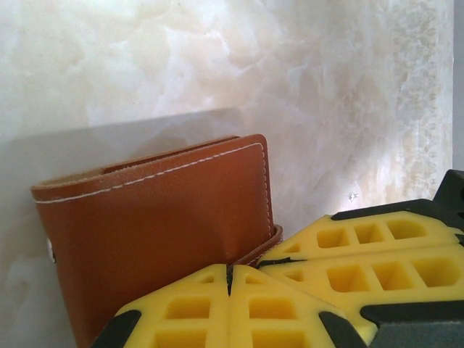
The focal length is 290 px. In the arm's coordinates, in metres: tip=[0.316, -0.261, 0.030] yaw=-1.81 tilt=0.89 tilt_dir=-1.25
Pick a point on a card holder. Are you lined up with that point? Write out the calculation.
Card holder: at (159, 217)
Spot straight below the gripper: (194, 266)
Offset right in the picture ~ -0.024 m
Offset up in the picture ~ 0.023 m
Picture right, in the arm's axes = (cos(yaw), sin(yaw)) = (cos(-1.81), sin(-1.81)) = (-0.237, -0.972)
Picture up, in the arm's axes = (-sin(yaw), cos(yaw)) = (0.972, -0.237)
Move = offset right * picture right + offset up * picture up = -0.024 * (-0.237, -0.972) + 0.023 * (0.972, -0.237) = (0.028, 0.018) m
Target = tip + move = (0.316, -0.261) + (0.028, 0.018) = (0.344, -0.243) m
Length of the move = sqrt(0.028**2 + 0.018**2) = 0.033 m
Lined up (within 0.02 m)? 0.033 >= 0.02, so no
